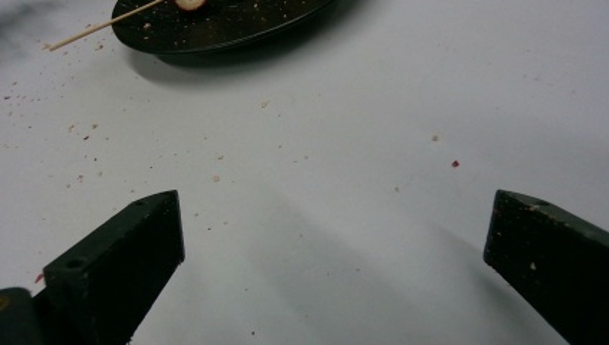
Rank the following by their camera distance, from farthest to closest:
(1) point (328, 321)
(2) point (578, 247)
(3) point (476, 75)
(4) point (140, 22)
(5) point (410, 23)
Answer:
(4) point (140, 22), (5) point (410, 23), (3) point (476, 75), (1) point (328, 321), (2) point (578, 247)

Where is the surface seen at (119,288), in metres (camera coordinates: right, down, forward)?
(-0.037, 0.023, 0.062)

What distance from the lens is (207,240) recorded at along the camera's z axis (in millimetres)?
132

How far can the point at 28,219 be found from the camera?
6.39 inches

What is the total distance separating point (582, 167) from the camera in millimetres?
115

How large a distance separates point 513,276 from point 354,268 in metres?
0.050

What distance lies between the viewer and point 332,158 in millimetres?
143

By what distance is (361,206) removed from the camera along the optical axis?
126 mm

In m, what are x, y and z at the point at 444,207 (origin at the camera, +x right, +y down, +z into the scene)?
(0.053, 0.013, 0.118)

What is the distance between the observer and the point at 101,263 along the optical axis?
0.187 feet

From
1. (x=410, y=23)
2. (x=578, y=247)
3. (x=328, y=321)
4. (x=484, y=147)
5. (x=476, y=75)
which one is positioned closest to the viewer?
(x=578, y=247)

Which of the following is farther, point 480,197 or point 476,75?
point 476,75

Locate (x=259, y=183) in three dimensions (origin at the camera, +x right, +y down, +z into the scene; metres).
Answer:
(-0.021, 0.005, 0.144)

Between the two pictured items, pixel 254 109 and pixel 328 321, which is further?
pixel 254 109

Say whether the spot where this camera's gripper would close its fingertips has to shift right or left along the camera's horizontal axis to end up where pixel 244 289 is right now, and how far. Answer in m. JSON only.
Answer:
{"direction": "left", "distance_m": 0.031}

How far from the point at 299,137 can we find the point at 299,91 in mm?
35

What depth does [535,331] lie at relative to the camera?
91 mm

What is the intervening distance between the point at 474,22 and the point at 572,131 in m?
0.087

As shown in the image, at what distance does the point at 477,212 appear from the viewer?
0.114 meters

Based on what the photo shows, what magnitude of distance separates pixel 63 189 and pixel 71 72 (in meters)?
0.130

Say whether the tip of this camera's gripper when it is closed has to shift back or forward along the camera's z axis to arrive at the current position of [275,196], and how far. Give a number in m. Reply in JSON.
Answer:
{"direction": "forward", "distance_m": 0.026}

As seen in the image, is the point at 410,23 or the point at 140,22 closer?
the point at 410,23

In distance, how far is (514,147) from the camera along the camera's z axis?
0.126 m

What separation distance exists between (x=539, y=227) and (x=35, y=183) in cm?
23.4

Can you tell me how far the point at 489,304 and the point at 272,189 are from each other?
0.298 feet

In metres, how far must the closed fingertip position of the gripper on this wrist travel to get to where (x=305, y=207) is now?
0.022

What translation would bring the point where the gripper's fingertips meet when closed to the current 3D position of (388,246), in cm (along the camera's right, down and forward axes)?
(2.2, 2.1, 0.2)
